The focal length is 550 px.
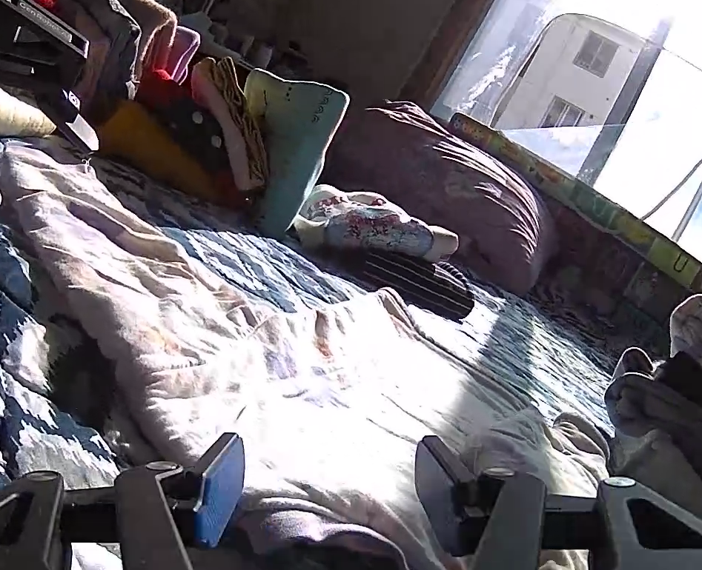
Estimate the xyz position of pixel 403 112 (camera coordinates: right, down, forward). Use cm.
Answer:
(15.4, -50.0, 154.5)

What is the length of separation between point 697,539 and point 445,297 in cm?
65.7

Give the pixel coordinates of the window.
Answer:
(671,82)

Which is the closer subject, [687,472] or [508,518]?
[508,518]

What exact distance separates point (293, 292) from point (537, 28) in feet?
6.313

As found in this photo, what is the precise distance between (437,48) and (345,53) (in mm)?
411

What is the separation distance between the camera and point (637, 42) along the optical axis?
5.726ft

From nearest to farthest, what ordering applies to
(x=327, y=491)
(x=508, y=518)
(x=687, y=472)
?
(x=508, y=518) < (x=327, y=491) < (x=687, y=472)

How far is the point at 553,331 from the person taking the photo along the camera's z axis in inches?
47.65

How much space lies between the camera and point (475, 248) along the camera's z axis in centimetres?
140.0

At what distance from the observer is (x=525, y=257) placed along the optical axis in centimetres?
139.9

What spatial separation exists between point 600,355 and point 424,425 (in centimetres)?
121.1

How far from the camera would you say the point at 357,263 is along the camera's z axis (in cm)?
66.9

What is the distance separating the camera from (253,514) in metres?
0.189

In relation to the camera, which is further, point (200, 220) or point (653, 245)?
point (653, 245)

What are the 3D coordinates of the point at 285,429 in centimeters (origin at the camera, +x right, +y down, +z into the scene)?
(-3.1, 6.8, 25.4)

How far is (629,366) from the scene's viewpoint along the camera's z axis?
0.555m

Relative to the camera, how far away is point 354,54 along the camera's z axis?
2209 millimetres
